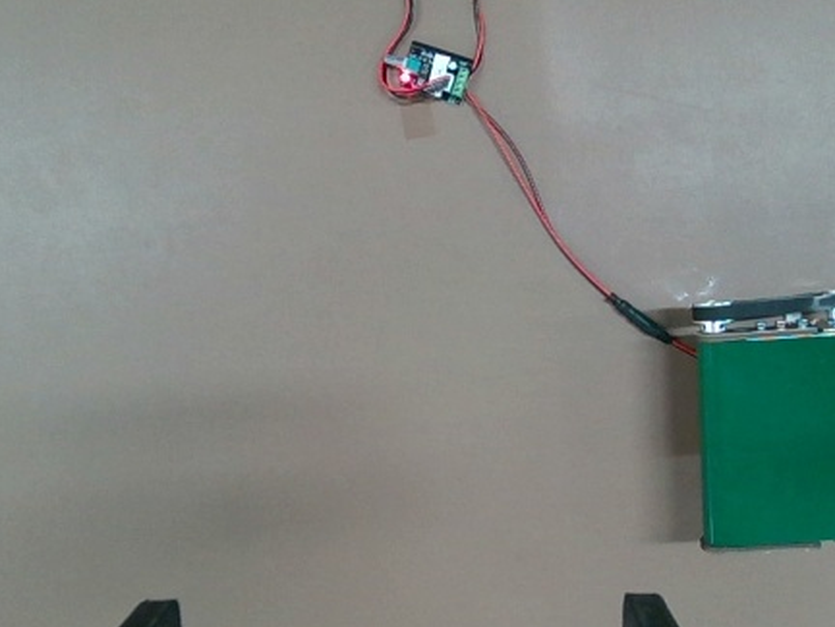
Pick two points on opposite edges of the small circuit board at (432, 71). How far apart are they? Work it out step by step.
Real span ≈ 4.8 cm
Endpoints: (406, 63), (467, 82)
Span in pixels = √((467 - 406)² + (82 - 63)²) = 64 px
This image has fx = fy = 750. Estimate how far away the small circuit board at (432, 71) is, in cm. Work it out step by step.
Depth = focal length × real span / span in pixels = 750 × 4.8 / 64 = 56.2 cm
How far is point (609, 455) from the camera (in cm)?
59.9
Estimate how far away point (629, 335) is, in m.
0.588
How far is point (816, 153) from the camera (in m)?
0.567
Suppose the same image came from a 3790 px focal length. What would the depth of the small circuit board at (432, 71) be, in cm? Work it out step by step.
Depth = focal length × real span / span in pixels = 3790 × 4.8 / 64 = 284.2 cm
